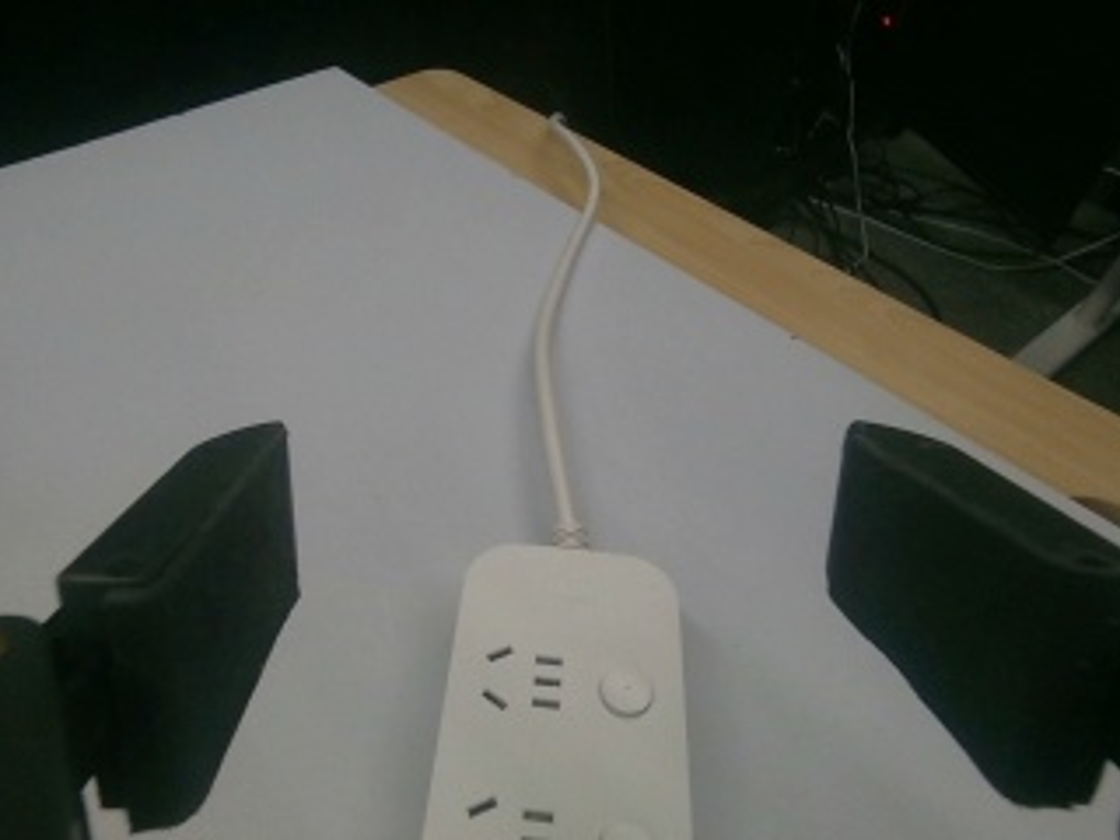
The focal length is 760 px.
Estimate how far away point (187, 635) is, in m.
0.069
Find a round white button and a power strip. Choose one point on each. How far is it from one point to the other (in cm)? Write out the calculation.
Round white button: pixel (624, 687), depth ≈ 20.8 cm
Power strip: pixel (561, 747), depth ≈ 19.8 cm
Gap across the image ≈ 2.2 cm
Depth gap = 20.8 − 19.8 = 1.0 cm
Straight-line distance = √(gap across the image² + depth gap²) = √(2.2² + 1.0²) = 2.4 cm
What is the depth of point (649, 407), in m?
0.326
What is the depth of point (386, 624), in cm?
25.5
